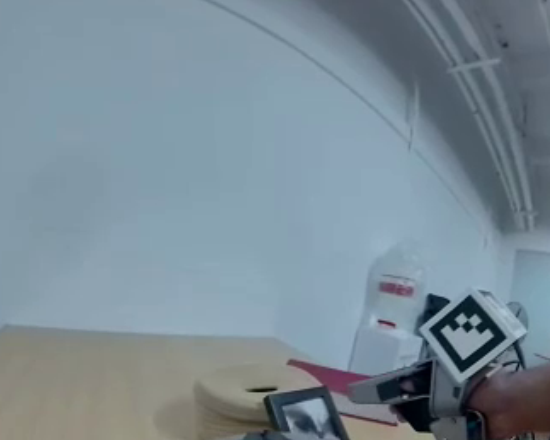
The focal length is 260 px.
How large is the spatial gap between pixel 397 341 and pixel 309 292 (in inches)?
23.33

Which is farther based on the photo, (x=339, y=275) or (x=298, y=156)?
(x=339, y=275)

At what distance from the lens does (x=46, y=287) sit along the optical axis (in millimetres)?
592

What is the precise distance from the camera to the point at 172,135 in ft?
2.84

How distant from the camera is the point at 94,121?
0.72 meters

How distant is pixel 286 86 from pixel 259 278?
2.796 ft

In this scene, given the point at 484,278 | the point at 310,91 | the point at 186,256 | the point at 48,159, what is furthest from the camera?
the point at 484,278

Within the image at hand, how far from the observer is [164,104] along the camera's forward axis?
853mm

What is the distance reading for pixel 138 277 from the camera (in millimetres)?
768

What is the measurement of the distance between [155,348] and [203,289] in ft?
0.98

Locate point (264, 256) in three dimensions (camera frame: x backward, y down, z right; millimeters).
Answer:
(-1068, 149, -41)

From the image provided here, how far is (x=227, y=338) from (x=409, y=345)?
105.0cm

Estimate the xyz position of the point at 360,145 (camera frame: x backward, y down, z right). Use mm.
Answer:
(-1456, -418, 461)

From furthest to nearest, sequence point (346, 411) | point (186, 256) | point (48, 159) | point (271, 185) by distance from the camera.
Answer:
point (271, 185) > point (186, 256) > point (48, 159) > point (346, 411)

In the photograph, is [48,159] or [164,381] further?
[48,159]

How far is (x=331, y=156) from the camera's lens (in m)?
1.32

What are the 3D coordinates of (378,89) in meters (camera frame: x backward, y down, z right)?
(-1.607, -0.835, 0.637)

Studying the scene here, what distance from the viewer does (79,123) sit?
68.9 centimetres

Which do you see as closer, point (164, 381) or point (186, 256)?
point (164, 381)

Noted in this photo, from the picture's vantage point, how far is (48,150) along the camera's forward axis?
63.2cm

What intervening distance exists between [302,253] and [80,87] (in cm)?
104.6

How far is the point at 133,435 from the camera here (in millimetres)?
267

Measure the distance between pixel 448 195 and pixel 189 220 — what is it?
2.29m
